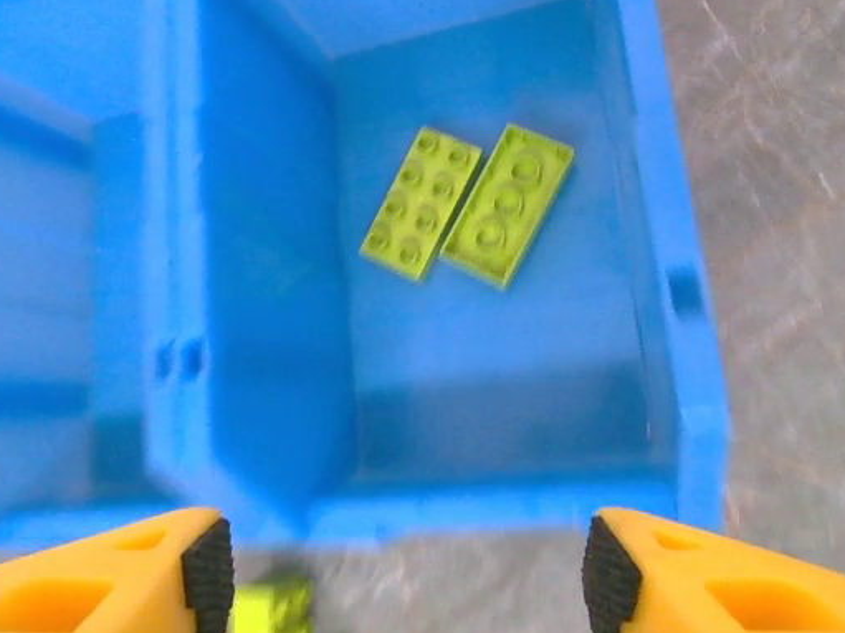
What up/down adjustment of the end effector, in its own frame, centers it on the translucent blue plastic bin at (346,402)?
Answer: down by 3.8 inches
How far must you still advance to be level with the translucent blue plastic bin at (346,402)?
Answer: 6.7 inches
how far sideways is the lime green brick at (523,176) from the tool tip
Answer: right by 1.9 inches
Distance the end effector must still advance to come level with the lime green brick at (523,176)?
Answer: 7.9 inches
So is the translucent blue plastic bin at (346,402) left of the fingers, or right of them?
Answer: left
